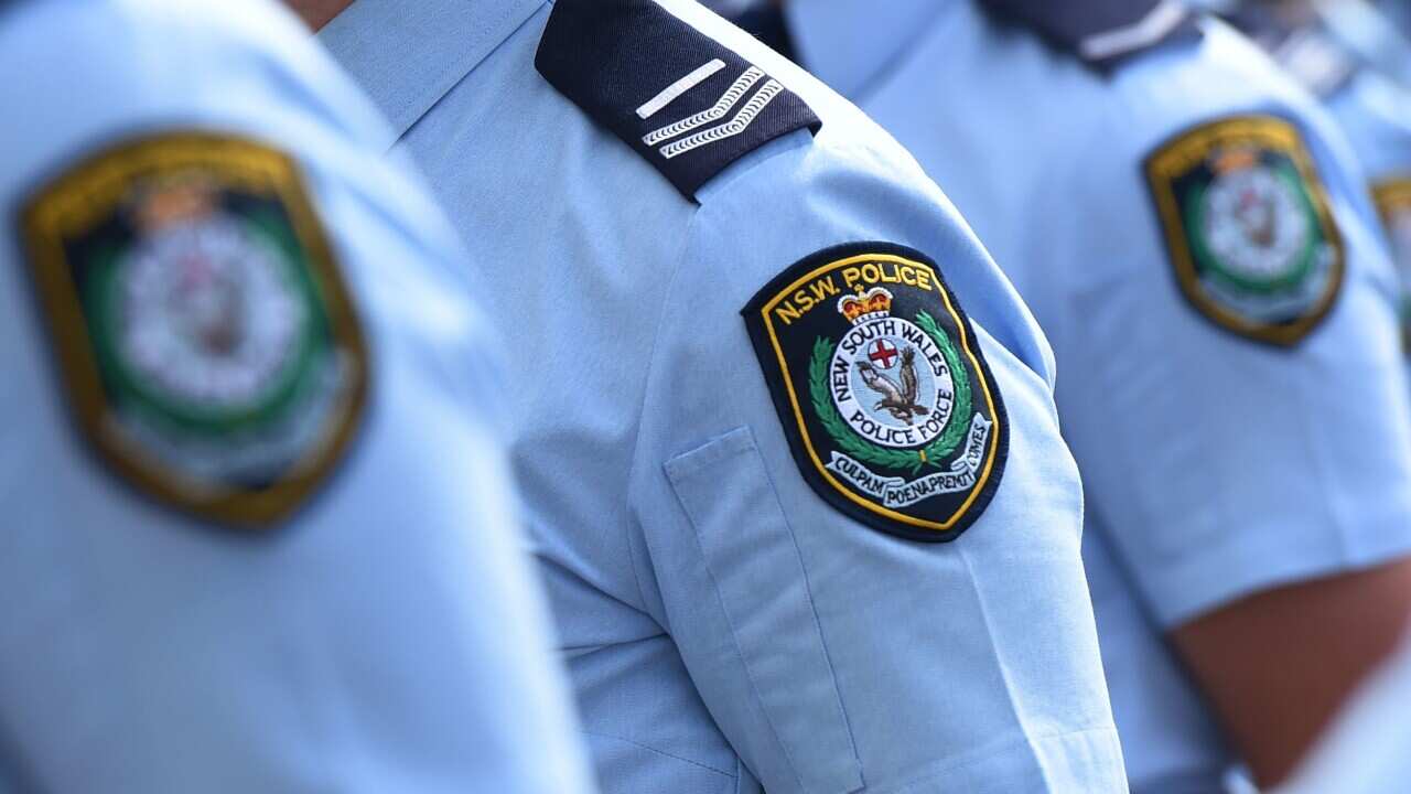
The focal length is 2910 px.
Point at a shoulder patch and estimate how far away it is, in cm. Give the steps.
Pixel: (200, 322)
Endpoints: (117, 147), (287, 514)
Apparent size = sqrt((287 - 117)^2 + (514 - 147)^2) = 404 px
Physical size: about 10.0 cm
Distance from the camera = focal length * physical size / apparent size = 2910 * 10.0 / 404 = 72.0 cm
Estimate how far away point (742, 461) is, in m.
1.018
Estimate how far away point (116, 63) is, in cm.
73.0
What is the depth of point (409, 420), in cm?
73.7
